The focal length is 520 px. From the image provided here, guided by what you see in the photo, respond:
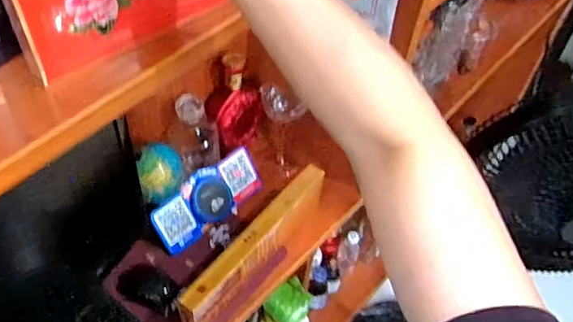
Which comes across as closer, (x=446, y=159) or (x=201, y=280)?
(x=446, y=159)

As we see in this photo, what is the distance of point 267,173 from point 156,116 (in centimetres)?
25.1

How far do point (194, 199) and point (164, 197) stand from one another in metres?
0.074

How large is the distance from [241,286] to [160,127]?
302 mm

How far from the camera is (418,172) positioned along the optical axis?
0.347 meters

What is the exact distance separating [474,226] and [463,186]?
26 mm

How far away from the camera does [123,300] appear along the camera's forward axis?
0.747m

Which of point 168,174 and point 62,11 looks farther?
point 168,174

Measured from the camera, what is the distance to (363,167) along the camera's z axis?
0.363 metres

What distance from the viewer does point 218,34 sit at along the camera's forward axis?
1.349 ft

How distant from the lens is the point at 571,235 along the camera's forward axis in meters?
0.817

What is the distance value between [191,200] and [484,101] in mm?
1082

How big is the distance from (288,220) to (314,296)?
63.3 centimetres

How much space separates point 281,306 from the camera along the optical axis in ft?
3.587

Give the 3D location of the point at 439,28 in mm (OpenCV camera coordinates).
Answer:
(318, -282, 1204)

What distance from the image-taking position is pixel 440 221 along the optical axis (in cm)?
34.2

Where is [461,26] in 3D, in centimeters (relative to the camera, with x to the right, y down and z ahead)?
(35.2, -27.5, 117.0)

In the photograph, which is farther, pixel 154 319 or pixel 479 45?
pixel 479 45

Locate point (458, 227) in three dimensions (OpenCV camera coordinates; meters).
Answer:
(0.103, 0.042, 0.335)

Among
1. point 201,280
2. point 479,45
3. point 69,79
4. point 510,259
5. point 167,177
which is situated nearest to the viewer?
point 510,259

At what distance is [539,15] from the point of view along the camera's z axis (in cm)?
129.4

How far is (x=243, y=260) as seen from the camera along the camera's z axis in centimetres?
74.4

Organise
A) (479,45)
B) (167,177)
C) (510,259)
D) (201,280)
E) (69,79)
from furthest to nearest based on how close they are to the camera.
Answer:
(479,45) → (167,177) → (201,280) → (69,79) → (510,259)
